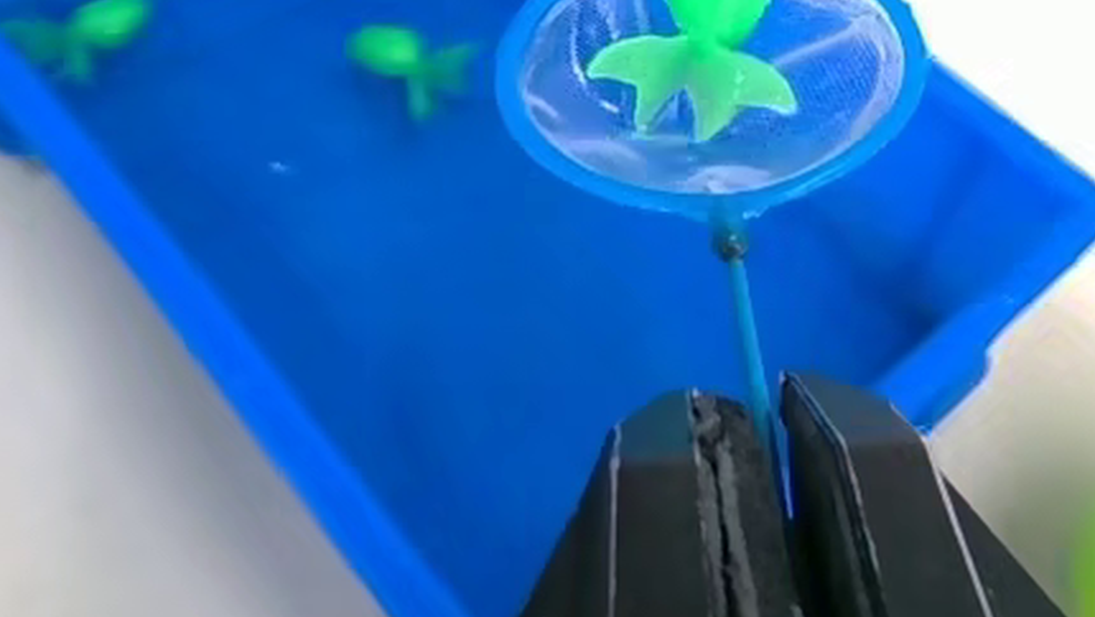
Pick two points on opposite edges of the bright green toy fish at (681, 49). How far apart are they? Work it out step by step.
Physical size ≈ 3.1 cm
Opposite edges: (591, 78), (754, 27)
Size in pixels = √((754 - 591)² + (78 - 27)²) = 171 px
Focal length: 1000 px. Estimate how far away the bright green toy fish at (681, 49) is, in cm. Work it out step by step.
Distance = focal length × physical size / size in pixels = 1000 × 3.1 / 171 = 18.1 cm
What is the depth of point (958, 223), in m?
0.27
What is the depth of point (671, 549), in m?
0.07
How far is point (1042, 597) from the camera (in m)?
0.06
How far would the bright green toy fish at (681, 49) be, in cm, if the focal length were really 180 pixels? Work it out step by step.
Distance = focal length × physical size / size in pixels = 180 × 3.1 / 171 = 3.3 cm
